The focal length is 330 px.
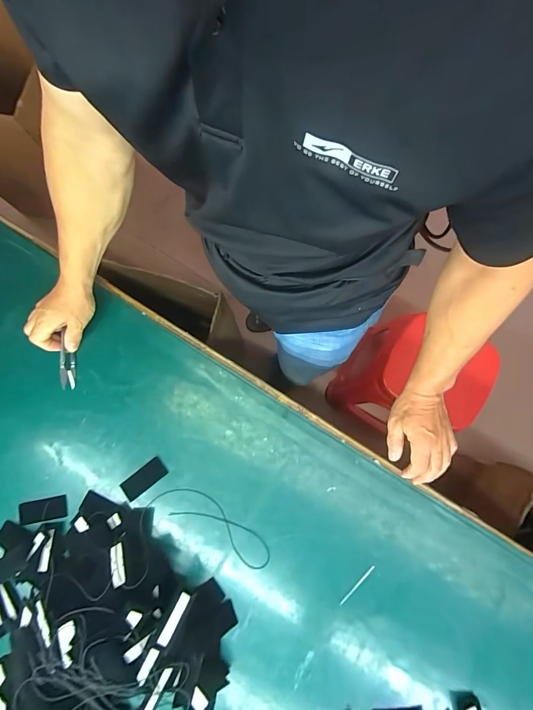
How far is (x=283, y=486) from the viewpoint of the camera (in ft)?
1.717

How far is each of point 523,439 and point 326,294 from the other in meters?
1.626

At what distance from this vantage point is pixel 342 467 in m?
0.530

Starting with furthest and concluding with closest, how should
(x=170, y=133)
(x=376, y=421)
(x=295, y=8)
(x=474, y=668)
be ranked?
1. (x=376, y=421)
2. (x=474, y=668)
3. (x=170, y=133)
4. (x=295, y=8)

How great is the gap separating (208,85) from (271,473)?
48.5cm

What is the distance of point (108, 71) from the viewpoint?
21.8 cm

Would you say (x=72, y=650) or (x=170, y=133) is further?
(x=72, y=650)

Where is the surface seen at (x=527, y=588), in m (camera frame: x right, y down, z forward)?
(0.381, 0.341, 0.478)

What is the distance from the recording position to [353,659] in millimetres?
481

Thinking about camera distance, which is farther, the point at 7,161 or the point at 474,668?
the point at 7,161

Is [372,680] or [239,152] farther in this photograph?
[372,680]

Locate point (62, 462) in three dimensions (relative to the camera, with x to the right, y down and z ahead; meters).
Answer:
(-0.333, 0.176, 0.534)

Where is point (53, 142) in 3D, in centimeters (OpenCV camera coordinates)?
(-23.8, -23.8, 36.6)

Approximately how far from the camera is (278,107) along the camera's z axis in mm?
182

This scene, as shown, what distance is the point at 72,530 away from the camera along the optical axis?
0.504 m

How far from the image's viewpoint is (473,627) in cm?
47.6

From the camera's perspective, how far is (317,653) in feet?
1.577

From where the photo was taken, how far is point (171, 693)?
1.412 ft

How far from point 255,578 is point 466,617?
314mm

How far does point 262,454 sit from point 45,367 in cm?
41.1

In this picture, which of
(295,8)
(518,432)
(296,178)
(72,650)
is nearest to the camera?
(295,8)

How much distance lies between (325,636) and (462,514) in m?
0.275

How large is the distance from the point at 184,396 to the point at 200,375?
44 mm
